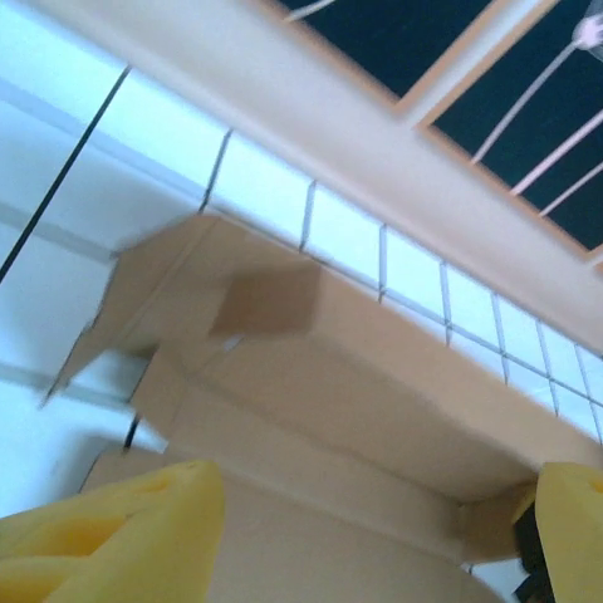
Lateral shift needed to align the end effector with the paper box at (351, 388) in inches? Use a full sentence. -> The off-center distance of the paper box at (351, 388) from the gripper centerline is 0.6 inches to the left.
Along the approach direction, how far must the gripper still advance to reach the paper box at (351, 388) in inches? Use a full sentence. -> Measured along the approach axis, the fingertips are short of the paper box at (351, 388) by 6.9 inches.
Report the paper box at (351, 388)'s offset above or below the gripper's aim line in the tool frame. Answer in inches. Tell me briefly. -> It's 4.2 inches down in the gripper's frame.
